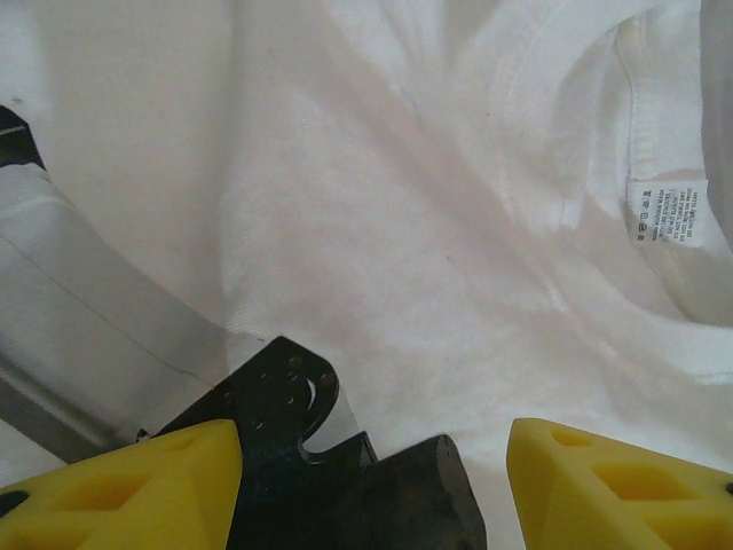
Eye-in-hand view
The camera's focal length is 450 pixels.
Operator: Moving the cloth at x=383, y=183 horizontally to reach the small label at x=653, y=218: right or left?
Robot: right
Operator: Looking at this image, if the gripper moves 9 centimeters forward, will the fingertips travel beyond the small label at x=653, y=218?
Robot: no
